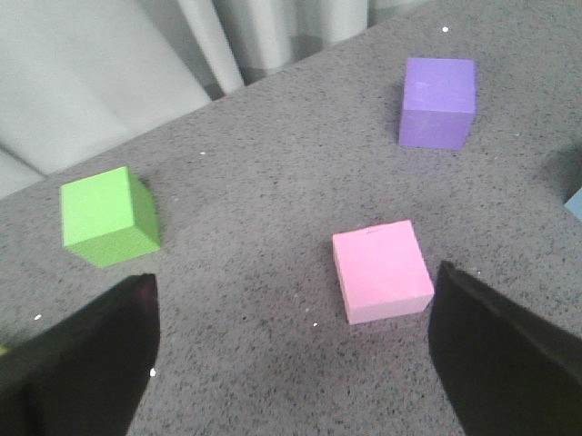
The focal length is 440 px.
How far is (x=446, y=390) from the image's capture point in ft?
0.325

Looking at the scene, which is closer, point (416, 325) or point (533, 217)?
point (416, 325)

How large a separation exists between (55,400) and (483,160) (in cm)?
42.5

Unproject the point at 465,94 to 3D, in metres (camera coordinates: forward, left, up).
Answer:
(0.389, -0.150, 0.089)

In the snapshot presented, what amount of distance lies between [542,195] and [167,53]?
371mm

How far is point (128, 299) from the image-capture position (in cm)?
9.2

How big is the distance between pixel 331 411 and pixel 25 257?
0.321m

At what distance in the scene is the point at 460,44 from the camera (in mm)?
491

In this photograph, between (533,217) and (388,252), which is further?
(533,217)

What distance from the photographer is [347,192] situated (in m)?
0.428

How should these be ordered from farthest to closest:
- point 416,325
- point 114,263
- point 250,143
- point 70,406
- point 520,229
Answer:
point 250,143 > point 114,263 > point 520,229 > point 416,325 > point 70,406

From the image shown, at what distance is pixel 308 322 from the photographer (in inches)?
14.87

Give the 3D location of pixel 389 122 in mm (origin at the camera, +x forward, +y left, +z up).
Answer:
(458, -100, 78)

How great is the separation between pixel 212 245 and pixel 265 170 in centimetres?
9.3

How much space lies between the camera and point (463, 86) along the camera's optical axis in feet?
1.289

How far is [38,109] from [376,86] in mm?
334

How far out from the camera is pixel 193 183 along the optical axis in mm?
453

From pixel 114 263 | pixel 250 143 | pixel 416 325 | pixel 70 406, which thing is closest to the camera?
pixel 70 406

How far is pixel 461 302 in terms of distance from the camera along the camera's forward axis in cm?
9.4

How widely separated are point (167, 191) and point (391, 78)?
0.264 meters

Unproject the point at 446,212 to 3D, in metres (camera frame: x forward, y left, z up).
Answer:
(0.407, -0.141, -0.013)

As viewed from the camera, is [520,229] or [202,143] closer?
[520,229]

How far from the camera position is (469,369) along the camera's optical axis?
0.296 ft
